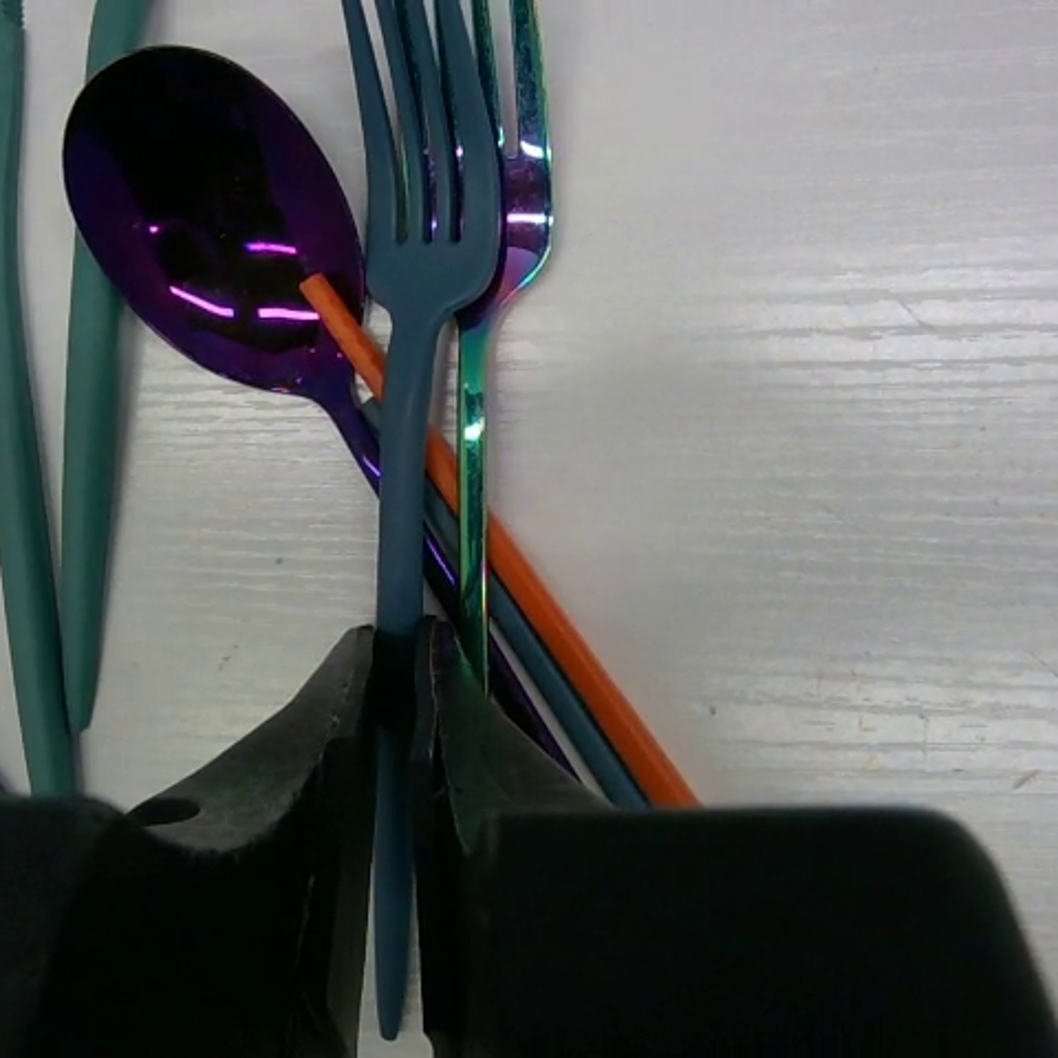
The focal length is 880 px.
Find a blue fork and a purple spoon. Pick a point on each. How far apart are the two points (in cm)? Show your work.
Blue fork: at (435, 230), depth ≈ 13.7 cm
Purple spoon: at (203, 197), depth ≈ 13.7 cm
Gap across the image ≈ 3.7 cm
Depth gap = 13.7 - 13.7 = 0.0 cm
Distance = √(gap across the image² + depth gap²) = √(3.7² + 0.0²) = 3.7 cm
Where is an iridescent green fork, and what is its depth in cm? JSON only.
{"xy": [527, 214], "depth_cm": 13.6}
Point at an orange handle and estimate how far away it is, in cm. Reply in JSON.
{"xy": [664, 787], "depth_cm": 14.4}
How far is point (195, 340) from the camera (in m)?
0.144
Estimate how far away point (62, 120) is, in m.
0.150
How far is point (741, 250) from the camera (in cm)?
13.6
